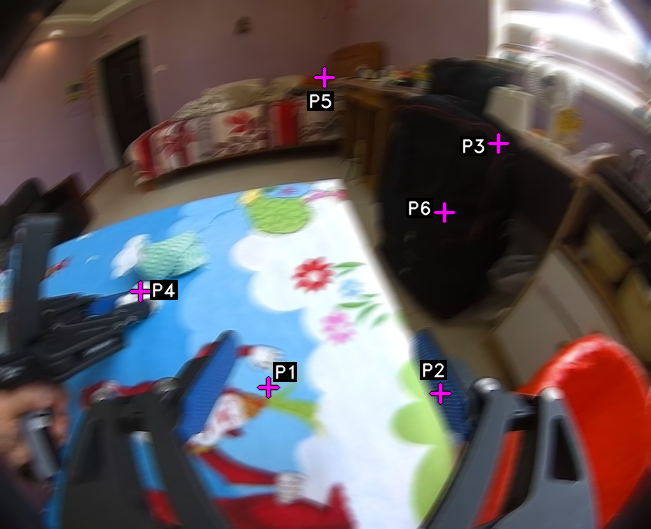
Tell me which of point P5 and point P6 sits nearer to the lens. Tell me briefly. Point P6, I think.
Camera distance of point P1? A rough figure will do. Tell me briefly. Depth: 163 mm.
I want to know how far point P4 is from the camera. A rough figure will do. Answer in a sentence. I'd estimate 191 mm.
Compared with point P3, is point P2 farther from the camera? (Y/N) N
